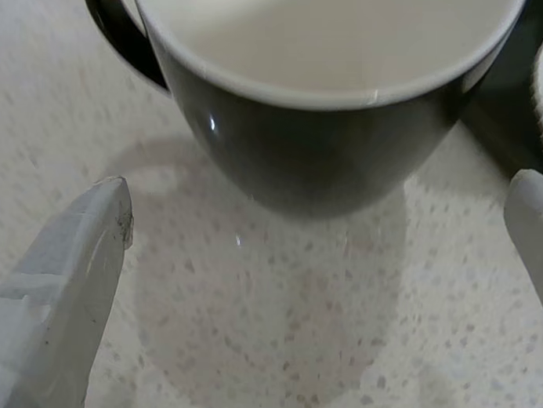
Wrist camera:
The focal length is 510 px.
How much farther the spot at pixel <177, 379> is than the spot at pixel <302, 159> from the camera: 6.0 centimetres.
Of the spot at pixel <327, 107> and the spot at pixel <150, 335>, nearest the camera position is the spot at pixel <327, 107>.
The picture puts the spot at pixel <371, 244> at a depth of 19.4 centimetres.
As the crow flies, the spot at pixel <342, 243> to the spot at pixel <177, 379> is 7.8 centimetres.
The estimated depth of the spot at pixel <342, 243> from the camera is 19.5 centimetres.
